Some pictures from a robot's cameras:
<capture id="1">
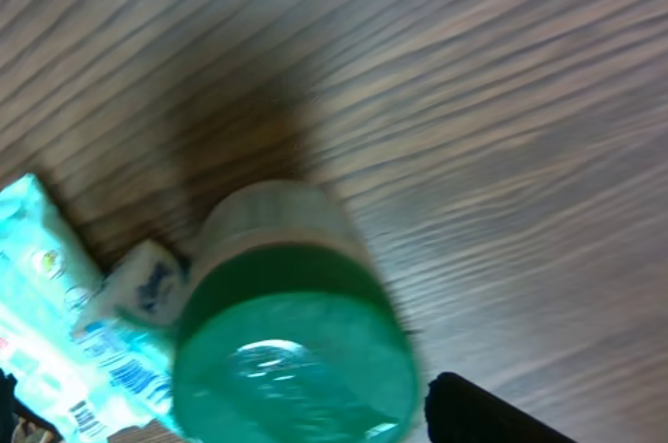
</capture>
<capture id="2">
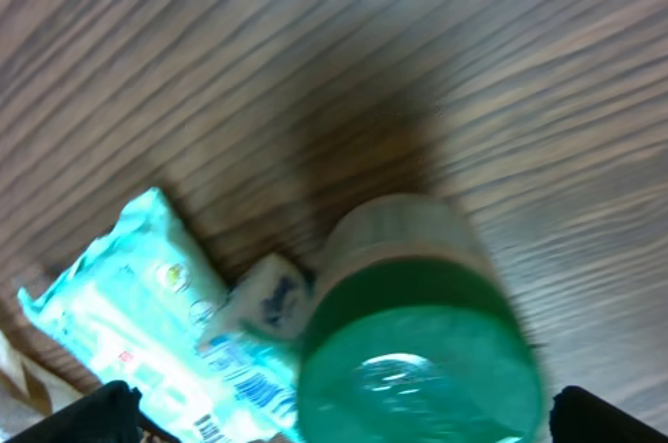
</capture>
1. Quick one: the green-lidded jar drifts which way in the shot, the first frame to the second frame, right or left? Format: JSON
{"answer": "right"}
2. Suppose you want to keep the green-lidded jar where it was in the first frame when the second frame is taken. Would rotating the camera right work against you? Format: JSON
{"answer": "no"}
